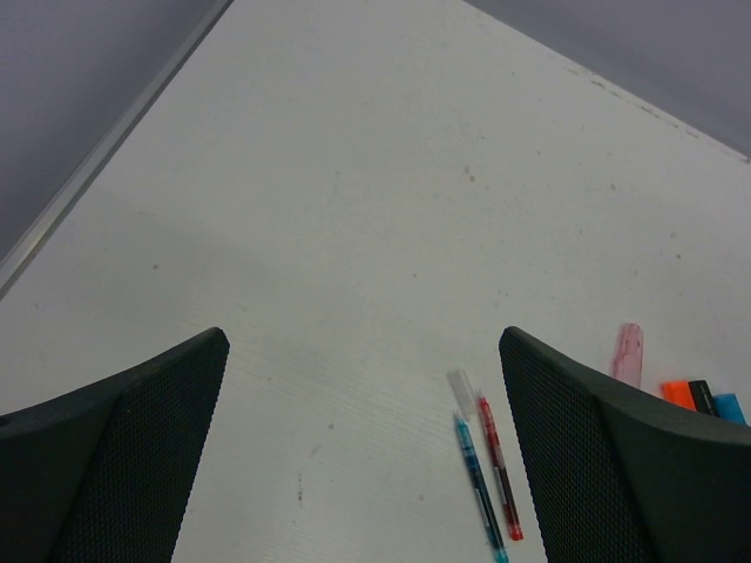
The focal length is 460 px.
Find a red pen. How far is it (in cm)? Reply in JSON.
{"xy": [491, 434], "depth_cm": 39.1}
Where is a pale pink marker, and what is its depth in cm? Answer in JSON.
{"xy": [629, 345], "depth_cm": 45.6}
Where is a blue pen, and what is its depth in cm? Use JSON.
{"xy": [462, 431], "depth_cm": 38.7}
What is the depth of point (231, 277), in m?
0.383
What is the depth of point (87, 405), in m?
0.087
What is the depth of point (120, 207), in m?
0.378
